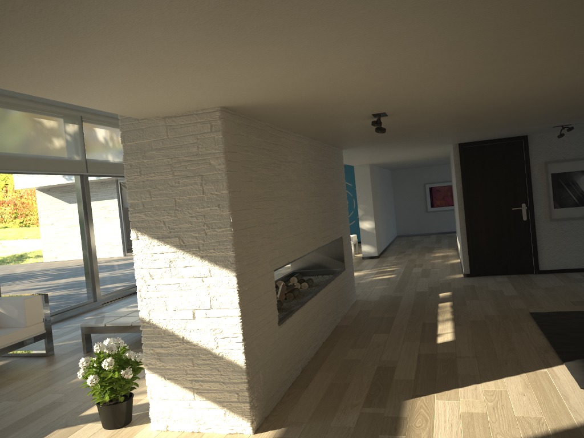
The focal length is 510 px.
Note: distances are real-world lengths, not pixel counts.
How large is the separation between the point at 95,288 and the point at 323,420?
5703mm

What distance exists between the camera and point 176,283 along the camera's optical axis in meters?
3.10

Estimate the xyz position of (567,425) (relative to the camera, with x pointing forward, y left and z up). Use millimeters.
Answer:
(2752, -1500, -1160)

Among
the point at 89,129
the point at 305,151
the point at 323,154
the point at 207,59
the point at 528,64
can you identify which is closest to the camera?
the point at 207,59

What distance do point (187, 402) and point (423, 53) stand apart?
2407 millimetres

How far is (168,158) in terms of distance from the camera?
121 inches

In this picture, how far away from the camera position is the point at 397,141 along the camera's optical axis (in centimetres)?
615

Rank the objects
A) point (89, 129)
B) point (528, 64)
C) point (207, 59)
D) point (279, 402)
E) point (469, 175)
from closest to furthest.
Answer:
point (207, 59) → point (528, 64) → point (279, 402) → point (469, 175) → point (89, 129)

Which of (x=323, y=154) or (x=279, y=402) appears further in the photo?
(x=323, y=154)

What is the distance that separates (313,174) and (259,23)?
3.32 meters

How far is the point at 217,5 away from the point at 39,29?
55 centimetres

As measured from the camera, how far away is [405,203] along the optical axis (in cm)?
1465

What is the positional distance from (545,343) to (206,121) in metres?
3.25

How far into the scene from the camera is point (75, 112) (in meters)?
7.63

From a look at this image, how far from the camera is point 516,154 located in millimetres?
7131

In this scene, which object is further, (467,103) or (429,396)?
(467,103)

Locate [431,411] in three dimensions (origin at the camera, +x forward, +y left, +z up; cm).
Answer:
(309, -85, -122)

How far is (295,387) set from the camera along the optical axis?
370 cm

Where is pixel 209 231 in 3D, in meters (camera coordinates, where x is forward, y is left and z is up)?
(3.02, 0.49, -0.11)

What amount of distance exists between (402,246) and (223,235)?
9846 mm

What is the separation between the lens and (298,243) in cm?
425

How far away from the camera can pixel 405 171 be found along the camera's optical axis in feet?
47.9
